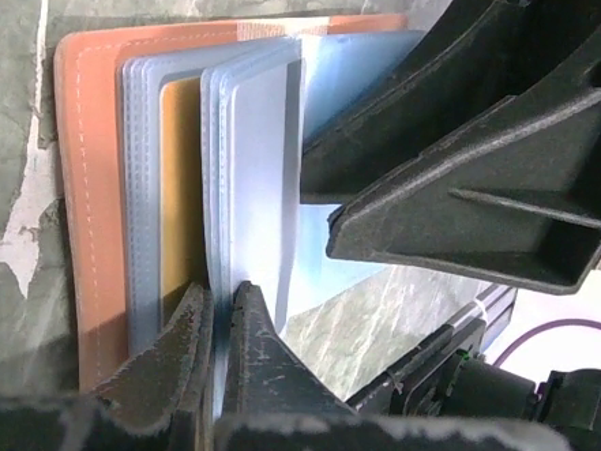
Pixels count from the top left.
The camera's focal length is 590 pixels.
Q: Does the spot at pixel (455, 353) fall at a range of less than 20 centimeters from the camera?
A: No.
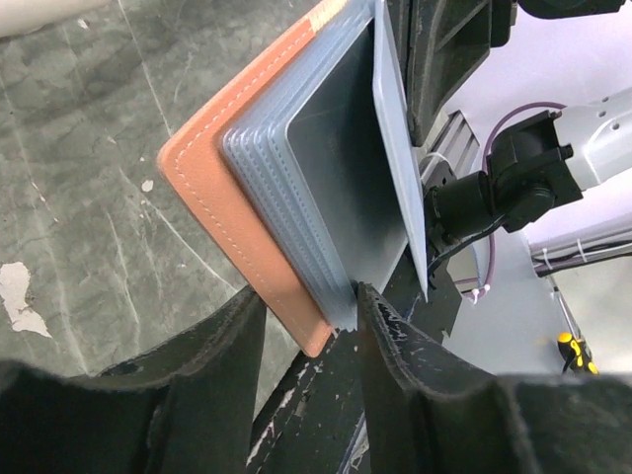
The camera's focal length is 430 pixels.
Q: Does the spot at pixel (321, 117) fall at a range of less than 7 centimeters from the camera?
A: No.
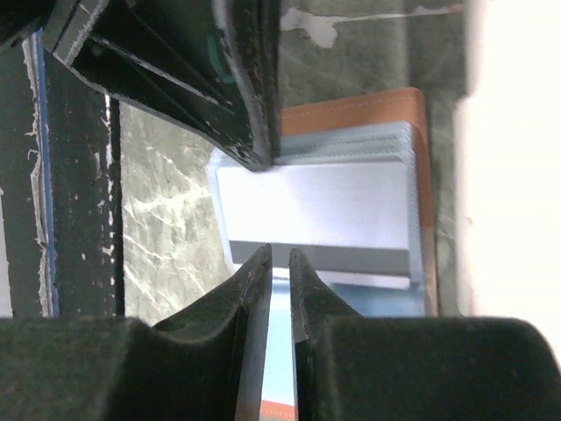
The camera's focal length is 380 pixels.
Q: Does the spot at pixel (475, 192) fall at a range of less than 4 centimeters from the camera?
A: No.
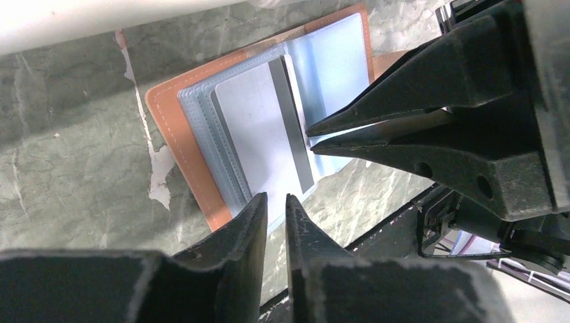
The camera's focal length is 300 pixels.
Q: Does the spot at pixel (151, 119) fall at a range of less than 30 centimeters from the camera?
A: Yes.
